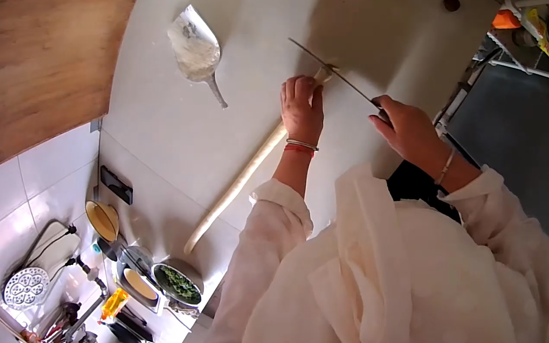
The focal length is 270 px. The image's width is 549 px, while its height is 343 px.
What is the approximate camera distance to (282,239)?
394 mm

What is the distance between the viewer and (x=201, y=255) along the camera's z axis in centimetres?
85.2

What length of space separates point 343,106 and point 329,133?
0.190 feet

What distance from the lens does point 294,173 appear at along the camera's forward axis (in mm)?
461

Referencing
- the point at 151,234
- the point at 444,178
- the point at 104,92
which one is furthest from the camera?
the point at 151,234

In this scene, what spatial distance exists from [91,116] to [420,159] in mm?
839

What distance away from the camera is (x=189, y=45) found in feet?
1.72

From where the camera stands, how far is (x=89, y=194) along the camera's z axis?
2.836 feet

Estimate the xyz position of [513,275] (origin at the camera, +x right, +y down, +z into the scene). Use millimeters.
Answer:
(209, 103, 151)

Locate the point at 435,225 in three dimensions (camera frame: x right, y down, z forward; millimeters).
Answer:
(169, 61, 242)

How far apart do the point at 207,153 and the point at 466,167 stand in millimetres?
537

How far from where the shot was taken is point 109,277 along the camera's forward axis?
52.32 inches

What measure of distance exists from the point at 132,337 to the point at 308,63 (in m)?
2.19

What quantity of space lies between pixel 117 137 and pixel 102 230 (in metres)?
0.44

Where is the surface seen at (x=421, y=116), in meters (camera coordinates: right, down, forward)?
(0.218, -0.079, 0.346)

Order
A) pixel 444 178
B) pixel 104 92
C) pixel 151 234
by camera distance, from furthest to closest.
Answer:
pixel 151 234
pixel 104 92
pixel 444 178

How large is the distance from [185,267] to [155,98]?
0.63m

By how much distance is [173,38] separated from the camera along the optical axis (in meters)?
0.52

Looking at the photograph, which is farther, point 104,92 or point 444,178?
point 104,92

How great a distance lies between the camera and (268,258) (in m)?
0.35

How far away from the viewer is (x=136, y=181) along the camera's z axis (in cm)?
79.0
